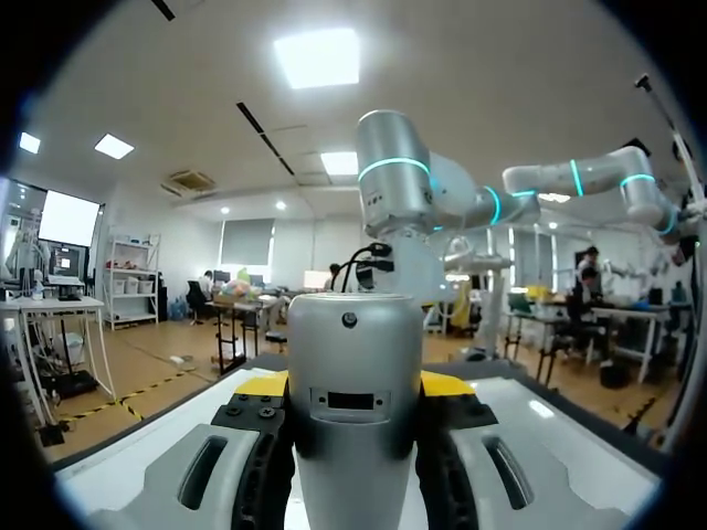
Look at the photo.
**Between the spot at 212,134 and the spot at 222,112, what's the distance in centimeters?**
46 cm.

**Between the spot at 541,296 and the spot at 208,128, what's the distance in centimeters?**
582 cm.

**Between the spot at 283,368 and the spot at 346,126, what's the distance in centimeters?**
250 cm.

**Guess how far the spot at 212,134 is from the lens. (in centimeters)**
200 cm.

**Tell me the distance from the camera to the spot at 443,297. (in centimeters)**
24 cm.

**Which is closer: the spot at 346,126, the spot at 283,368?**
The spot at 283,368.

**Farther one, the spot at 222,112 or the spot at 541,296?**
The spot at 541,296.

